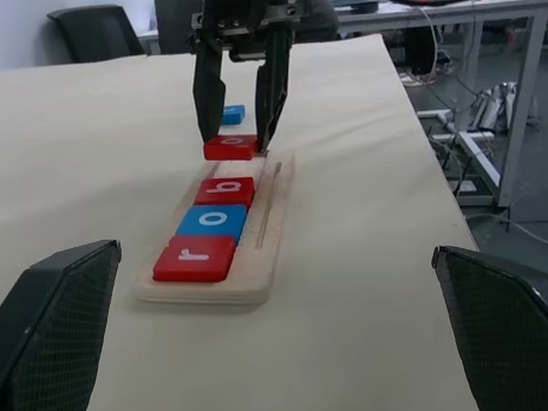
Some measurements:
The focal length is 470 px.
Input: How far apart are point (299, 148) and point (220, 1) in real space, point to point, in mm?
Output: 133mm
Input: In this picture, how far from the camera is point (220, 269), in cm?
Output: 20.1cm
